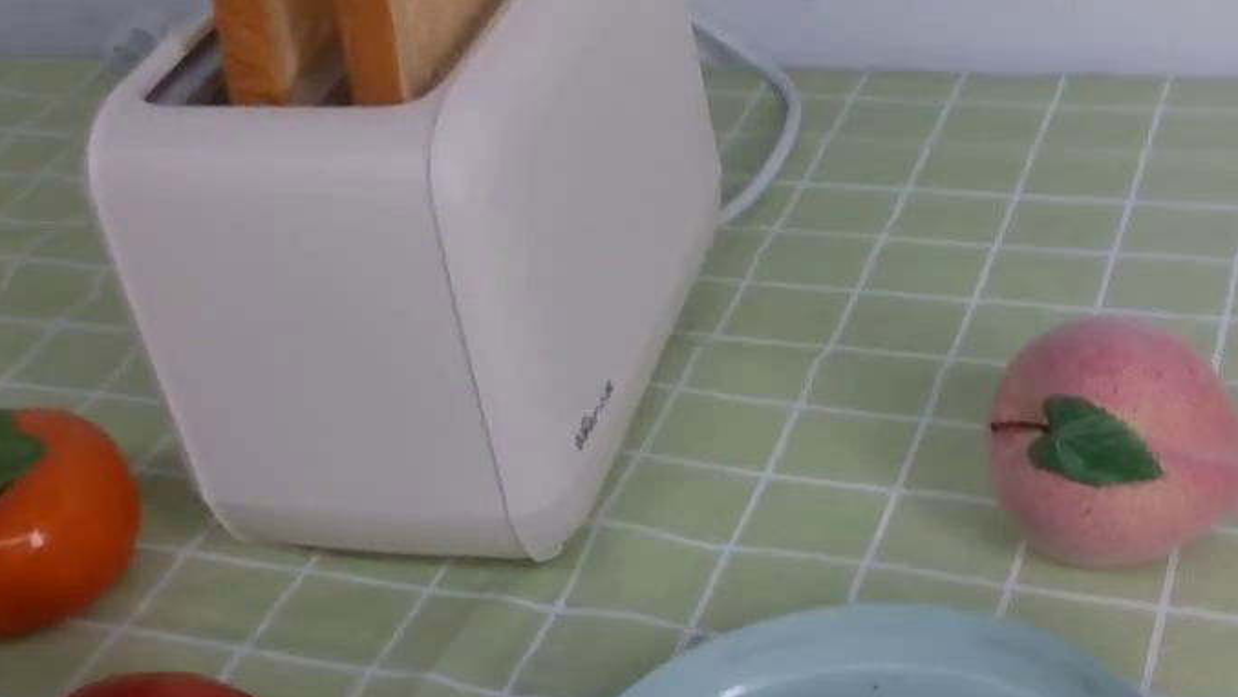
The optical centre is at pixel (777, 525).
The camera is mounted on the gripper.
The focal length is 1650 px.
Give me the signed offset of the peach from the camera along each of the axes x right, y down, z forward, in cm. 9.9, -2.1, 47.9
